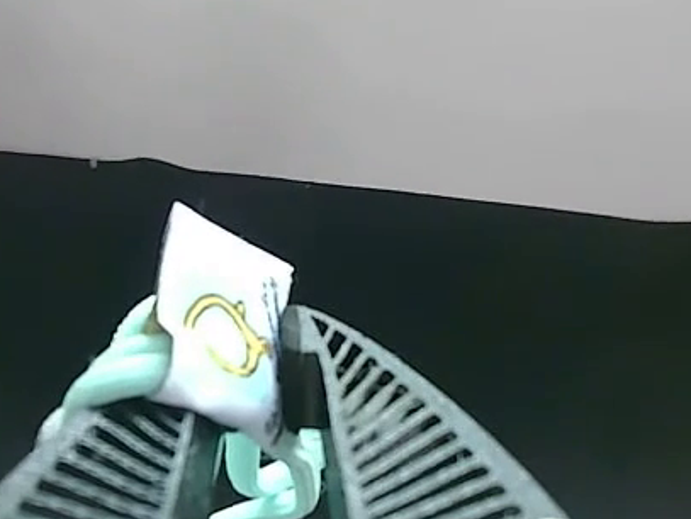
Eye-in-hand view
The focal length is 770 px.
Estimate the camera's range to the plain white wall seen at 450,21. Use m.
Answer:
Roughly 0.430 m
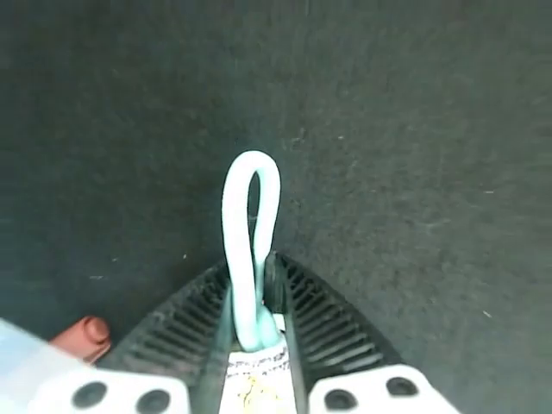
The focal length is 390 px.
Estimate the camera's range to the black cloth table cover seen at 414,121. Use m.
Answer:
Roughly 0.156 m
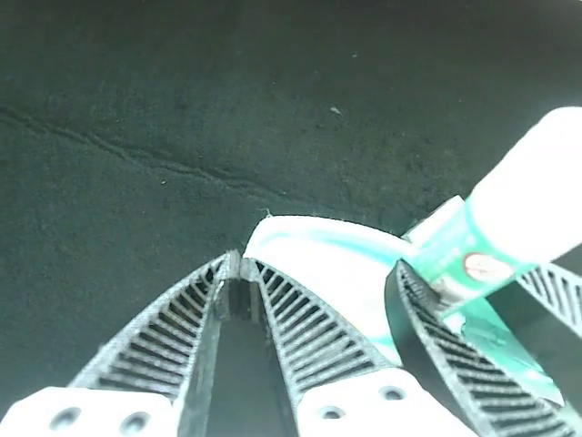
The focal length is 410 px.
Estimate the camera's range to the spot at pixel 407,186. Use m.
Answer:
Roughly 0.323 m
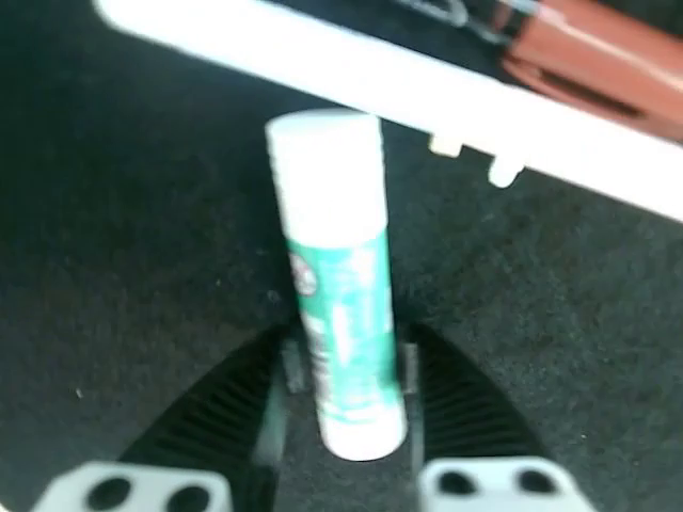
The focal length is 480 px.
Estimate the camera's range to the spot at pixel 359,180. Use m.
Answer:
Roughly 0.108 m
